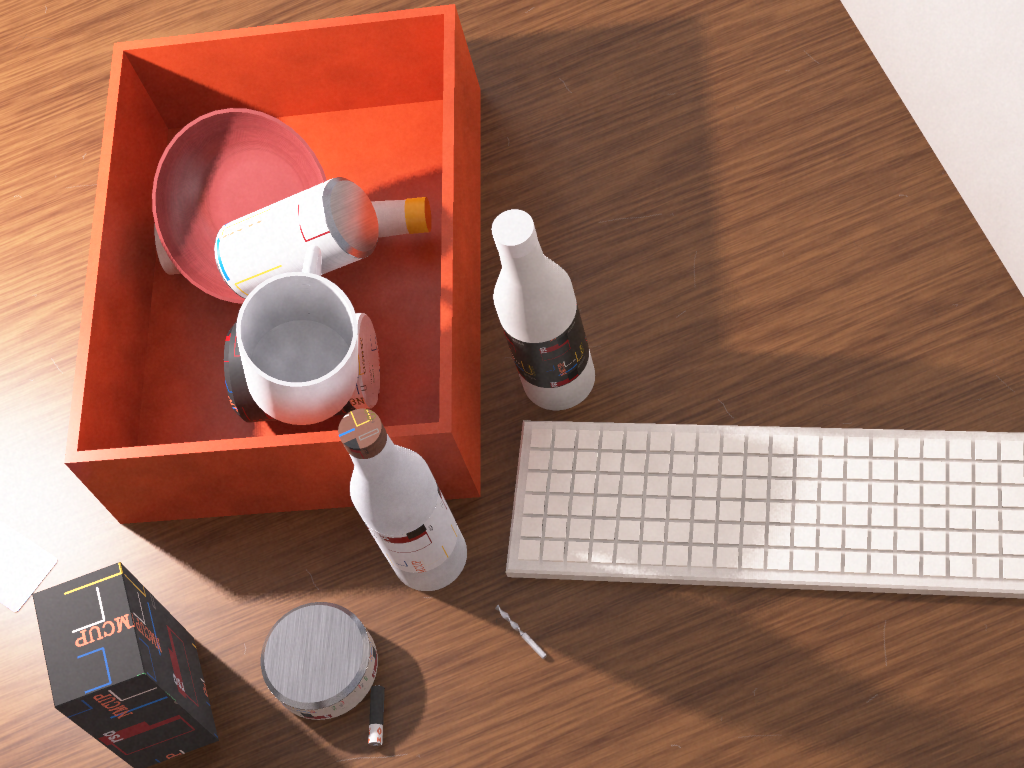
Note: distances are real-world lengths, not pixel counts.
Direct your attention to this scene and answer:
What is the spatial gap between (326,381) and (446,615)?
21.8cm

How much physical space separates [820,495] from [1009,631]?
0.557 feet

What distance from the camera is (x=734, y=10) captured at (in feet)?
5.249

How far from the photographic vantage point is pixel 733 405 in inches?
55.98

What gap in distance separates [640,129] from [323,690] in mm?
564

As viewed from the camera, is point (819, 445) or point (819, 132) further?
point (819, 132)

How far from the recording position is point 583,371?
1.415 meters

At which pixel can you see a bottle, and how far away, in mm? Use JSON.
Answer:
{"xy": [402, 505], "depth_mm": 1262}

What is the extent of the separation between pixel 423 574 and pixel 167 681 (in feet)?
0.688

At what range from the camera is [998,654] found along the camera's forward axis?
4.252ft

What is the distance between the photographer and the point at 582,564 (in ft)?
4.482

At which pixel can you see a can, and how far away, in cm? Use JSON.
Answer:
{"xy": [294, 231], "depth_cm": 137.8}

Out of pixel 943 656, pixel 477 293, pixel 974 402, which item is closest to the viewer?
pixel 943 656

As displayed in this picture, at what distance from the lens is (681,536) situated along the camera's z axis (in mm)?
1360

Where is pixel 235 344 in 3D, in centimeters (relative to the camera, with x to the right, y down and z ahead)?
(-22.0, -3.1, 142.2)

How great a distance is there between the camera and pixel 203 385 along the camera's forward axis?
1.508 m

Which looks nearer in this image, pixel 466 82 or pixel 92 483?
pixel 92 483

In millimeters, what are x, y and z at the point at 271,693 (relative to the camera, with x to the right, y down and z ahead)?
(-185, 238, 1375)

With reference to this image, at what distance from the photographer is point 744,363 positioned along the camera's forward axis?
4.716 ft
